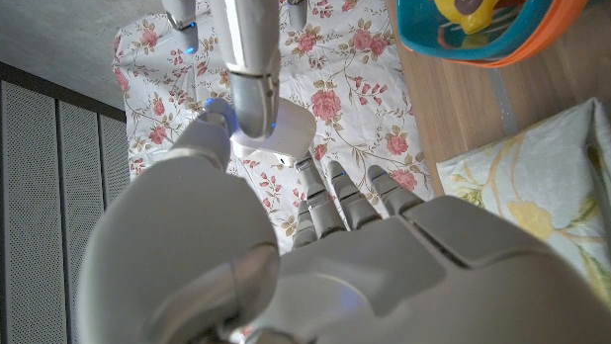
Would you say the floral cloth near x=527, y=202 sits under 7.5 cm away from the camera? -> no
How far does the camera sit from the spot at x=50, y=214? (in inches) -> 40.4
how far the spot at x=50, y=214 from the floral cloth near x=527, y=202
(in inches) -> 64.0
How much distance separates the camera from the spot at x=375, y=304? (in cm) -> 5.3
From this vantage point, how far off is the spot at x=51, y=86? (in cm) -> 112.8
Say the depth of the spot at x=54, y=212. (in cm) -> 104.2
